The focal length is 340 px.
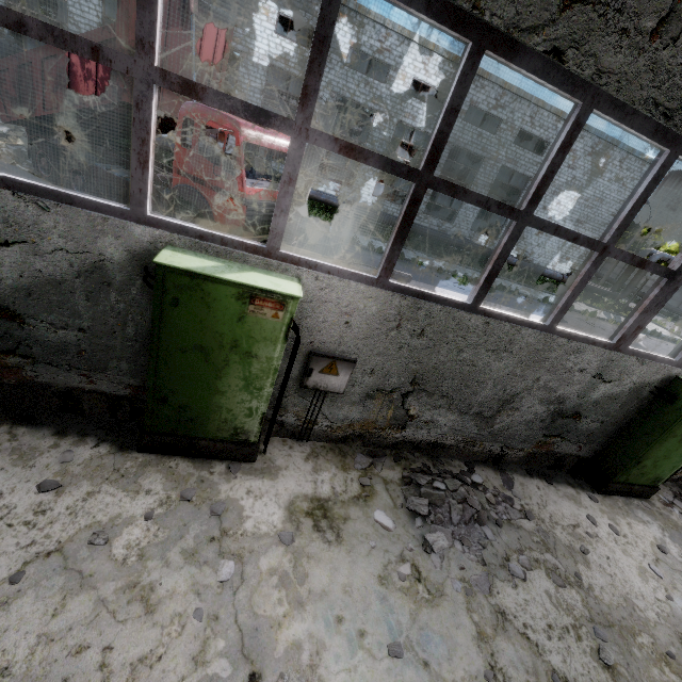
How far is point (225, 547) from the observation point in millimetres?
3562

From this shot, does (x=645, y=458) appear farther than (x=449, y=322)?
Yes

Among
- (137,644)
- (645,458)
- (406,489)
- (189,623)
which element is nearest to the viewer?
(137,644)

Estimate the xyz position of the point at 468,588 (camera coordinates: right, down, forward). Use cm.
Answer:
(150, 292, 402)

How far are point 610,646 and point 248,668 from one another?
13.7ft

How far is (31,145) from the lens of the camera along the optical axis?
10.5 m

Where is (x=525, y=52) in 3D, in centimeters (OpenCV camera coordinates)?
(166, -258, 305)

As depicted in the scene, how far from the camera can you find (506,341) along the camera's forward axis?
187 inches

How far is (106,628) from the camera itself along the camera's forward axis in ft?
9.08

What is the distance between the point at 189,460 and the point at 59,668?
1984mm

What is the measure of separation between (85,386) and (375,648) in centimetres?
424

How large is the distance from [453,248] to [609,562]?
26.1 m

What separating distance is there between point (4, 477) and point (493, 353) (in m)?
5.85

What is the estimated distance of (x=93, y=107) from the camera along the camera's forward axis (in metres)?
8.76

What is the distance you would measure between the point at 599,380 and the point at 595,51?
4.44 metres

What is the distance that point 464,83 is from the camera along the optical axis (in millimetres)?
3105

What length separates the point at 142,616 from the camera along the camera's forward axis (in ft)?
9.51

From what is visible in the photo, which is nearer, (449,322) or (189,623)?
(189,623)

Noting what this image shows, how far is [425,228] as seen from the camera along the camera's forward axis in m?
23.6

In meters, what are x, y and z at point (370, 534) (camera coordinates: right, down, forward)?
(0.36, 2.39, 4.21)

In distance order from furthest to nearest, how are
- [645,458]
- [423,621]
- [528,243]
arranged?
1. [528,243]
2. [645,458]
3. [423,621]

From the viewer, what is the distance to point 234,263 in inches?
139
